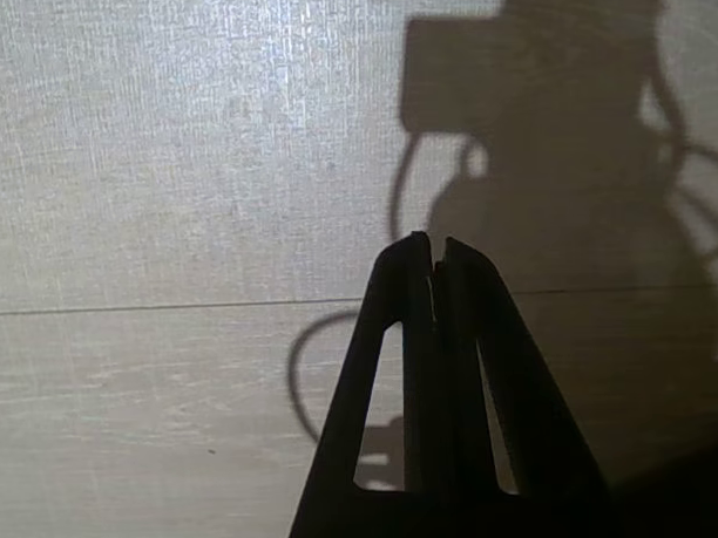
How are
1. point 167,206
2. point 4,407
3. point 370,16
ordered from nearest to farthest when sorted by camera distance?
point 370,16, point 167,206, point 4,407

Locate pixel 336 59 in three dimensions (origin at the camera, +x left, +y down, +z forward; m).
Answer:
(0.012, -0.112, 0.412)

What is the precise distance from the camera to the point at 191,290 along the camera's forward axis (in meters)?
0.461

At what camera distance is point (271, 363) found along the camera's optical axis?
477 millimetres

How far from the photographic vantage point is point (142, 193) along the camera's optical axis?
0.440 metres

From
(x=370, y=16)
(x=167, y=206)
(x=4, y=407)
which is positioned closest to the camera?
(x=370, y=16)

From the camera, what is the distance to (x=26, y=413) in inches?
19.55

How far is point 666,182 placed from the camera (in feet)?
1.415

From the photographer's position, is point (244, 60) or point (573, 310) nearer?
point (244, 60)

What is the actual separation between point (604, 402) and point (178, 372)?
0.889 ft

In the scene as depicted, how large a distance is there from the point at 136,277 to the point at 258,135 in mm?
115

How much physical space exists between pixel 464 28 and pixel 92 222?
237 millimetres

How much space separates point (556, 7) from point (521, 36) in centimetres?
2.3

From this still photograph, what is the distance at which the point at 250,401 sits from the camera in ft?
1.600

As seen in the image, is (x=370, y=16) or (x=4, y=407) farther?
(x=4, y=407)

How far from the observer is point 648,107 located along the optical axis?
41.7cm

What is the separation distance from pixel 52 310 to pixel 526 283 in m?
0.288

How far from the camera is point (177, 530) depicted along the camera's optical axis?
1.729ft

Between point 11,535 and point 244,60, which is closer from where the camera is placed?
point 244,60

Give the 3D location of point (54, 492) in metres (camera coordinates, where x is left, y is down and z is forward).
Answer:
(0.208, 0.153, 0.518)

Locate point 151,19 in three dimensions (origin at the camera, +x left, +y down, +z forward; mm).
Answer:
(109, -132, 407)

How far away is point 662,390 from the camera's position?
0.478 metres

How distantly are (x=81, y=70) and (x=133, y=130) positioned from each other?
0.133 ft
